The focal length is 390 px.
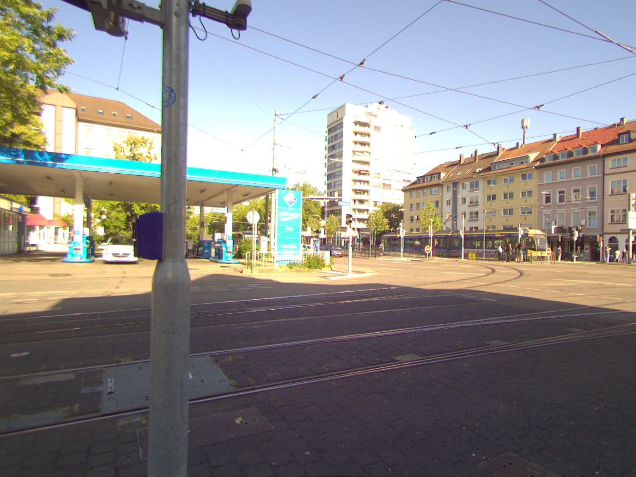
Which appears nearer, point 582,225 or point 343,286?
point 343,286

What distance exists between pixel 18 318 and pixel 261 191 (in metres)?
21.4

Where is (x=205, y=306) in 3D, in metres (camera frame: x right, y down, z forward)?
(-2.30, 1.34, 8.20)

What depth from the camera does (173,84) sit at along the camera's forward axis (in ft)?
5.45

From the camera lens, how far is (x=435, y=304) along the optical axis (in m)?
8.47

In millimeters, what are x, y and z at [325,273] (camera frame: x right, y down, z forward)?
(361, 1530, 17635)

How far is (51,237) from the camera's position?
155 ft

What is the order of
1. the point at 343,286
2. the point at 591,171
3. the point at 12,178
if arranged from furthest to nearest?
1. the point at 591,171
2. the point at 12,178
3. the point at 343,286

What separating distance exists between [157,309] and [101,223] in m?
43.9

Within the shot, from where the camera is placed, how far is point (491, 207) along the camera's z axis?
69170 millimetres

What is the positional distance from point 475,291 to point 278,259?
36.1ft

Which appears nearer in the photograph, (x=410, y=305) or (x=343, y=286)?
(x=410, y=305)

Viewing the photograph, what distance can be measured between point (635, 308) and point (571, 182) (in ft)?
190

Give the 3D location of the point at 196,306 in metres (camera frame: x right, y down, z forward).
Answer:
(-2.48, 1.35, 8.21)

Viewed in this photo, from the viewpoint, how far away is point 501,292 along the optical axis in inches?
423

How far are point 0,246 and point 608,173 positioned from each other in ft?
223

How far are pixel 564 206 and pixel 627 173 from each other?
30.1ft

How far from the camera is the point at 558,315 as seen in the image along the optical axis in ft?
24.3

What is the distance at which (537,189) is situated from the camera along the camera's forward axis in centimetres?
6111

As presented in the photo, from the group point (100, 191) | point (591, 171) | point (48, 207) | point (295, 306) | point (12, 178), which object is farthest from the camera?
point (591, 171)

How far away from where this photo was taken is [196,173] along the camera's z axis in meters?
22.1

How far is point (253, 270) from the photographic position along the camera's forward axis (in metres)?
18.2

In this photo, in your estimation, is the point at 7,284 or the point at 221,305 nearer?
the point at 221,305
